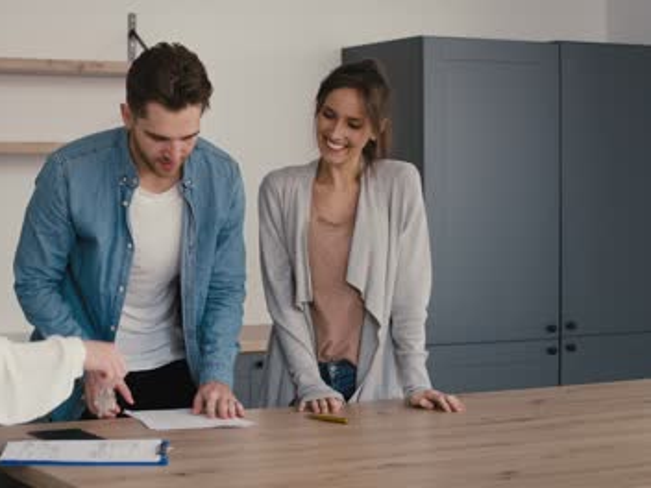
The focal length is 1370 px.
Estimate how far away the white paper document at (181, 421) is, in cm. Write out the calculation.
Opposite edges: (124, 412), (254, 424)
Real size across the view ≈ 26.2 cm
Apparent size = √((254 − 124)² + (424 − 412)²) = 131 px
Distance from the camera = focal length × real size / apparent size = 1370 × 26.2 / 131 = 274.0 cm
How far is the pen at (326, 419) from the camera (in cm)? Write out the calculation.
Opposite edges: (309, 416), (348, 421)
Real size across the view ≈ 8.1 cm
Apparent size = √((348 − 309)² + (421 − 416)²) = 39 px
Distance from the camera = focal length × real size / apparent size = 1370 × 8.1 / 39 = 284.5 cm
